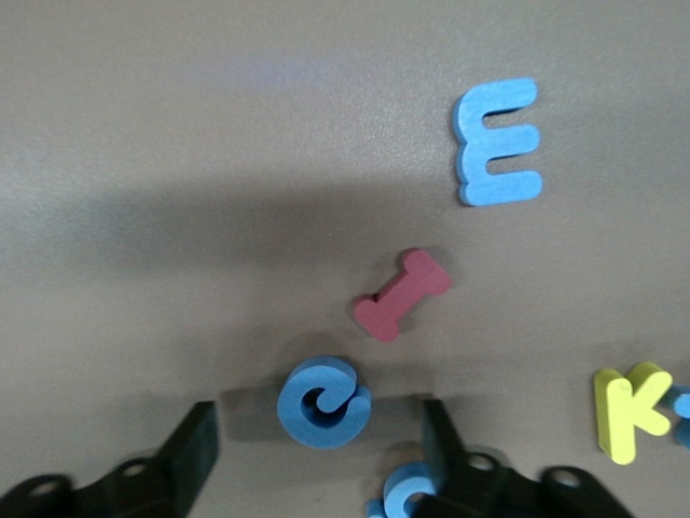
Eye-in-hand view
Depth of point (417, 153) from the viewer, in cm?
The camera is 13.5 centimeters from point (417, 153).
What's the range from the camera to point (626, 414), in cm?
That's 14.2 centimeters.
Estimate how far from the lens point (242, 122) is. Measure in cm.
13.3 centimeters from the camera.
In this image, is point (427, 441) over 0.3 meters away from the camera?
No
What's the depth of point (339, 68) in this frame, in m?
Estimated at 0.130 meters.
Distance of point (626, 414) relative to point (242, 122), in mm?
The distance is about 162 millimeters.
